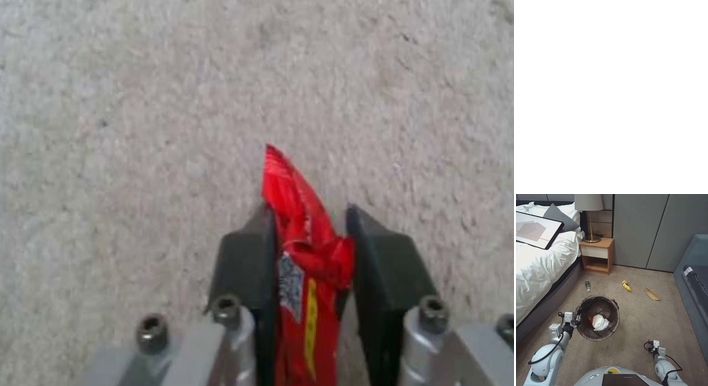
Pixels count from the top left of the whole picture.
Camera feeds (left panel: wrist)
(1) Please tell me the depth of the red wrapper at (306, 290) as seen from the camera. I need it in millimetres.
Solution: The depth is 106 mm.
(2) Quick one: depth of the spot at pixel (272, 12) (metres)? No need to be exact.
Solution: Maybe 0.16 m.
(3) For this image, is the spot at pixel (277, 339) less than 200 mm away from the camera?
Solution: Yes
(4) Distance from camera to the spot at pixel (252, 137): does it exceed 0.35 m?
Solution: No
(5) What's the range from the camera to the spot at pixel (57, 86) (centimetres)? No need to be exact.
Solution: 15 cm from the camera.
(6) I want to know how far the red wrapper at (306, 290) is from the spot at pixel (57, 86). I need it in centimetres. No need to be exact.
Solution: Around 11 cm.
